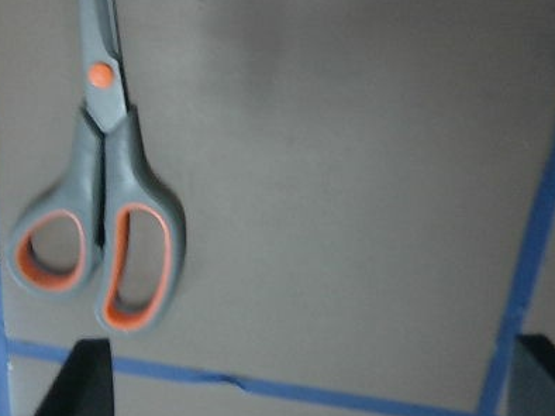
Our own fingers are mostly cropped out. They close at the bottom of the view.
Relative to the gripper, is the scissors on the left? Return a boolean. Answer: true
Is the scissors still farther away than 300 mm along the line the tool tip is pointing? Return a boolean. Answer: false
From what the wrist cam shows, up or down to be dead-on the scissors? Answer: up
